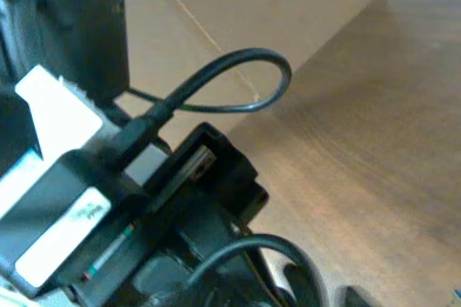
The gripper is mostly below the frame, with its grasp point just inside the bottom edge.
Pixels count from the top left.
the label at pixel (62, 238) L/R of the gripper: Left.
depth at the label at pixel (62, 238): 11.4 cm.
